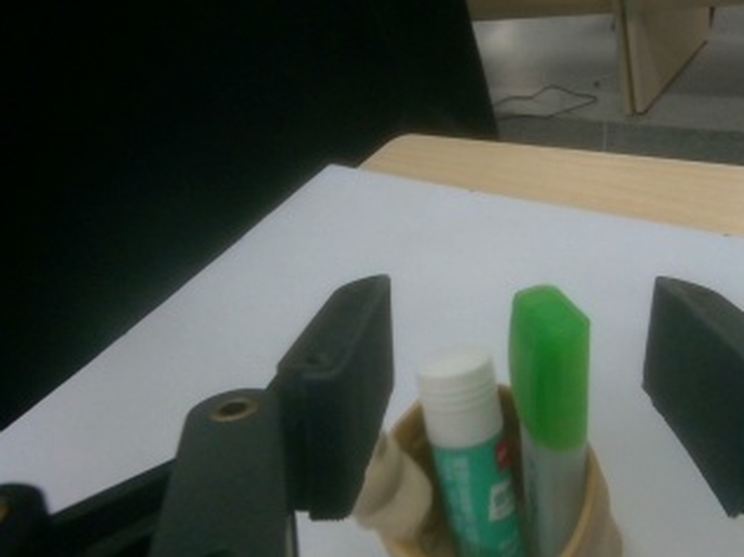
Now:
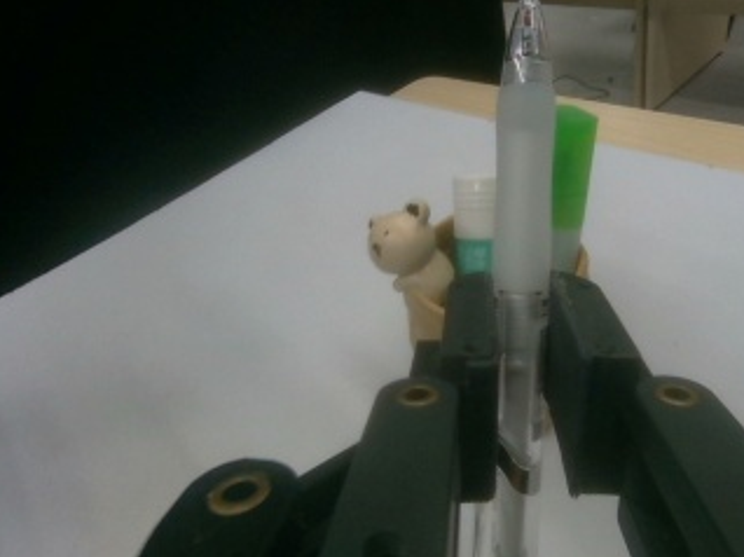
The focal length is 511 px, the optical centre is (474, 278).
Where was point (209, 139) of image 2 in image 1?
[186, 222]
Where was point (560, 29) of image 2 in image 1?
[539, 38]
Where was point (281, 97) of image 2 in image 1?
[257, 166]
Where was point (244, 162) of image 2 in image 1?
[213, 266]
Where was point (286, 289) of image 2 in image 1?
hidden
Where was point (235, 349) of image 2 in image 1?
hidden
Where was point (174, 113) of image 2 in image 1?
[145, 203]
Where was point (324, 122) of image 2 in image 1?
[295, 208]
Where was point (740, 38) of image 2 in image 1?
[724, 24]
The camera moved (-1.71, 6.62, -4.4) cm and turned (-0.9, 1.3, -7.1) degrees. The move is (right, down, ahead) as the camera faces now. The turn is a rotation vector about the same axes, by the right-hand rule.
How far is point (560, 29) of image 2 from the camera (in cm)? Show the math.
In image 1: (539, 38)
Lens distortion: small
With the camera's turn undone = (539, 38) rotated by (0.9, -1.3, 7.1) degrees = (557, 38)
Parallax in y = 38 - 29 = 9 px, too small to triangulate
Depth by eye ≈ 250.8 cm
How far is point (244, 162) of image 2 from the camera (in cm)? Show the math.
In image 1: (213, 266)
Lens distortion: small
With the camera's turn undone = (213, 266) rotated by (0.9, -1.3, 7.1) degrees = (202, 224)
Parallax in y = 224 - 162 = 62 px
Pixels from centre = 224 - 278 = -54 px
Depth = (focal length · move down - pixels from centre · move ahead) / parallax = (511 · 6.62 - (-54) · (-4.4)) / 62 = (3382.82 - 237.6) / 62 = 3145.22 / 62 = 50.7 cm
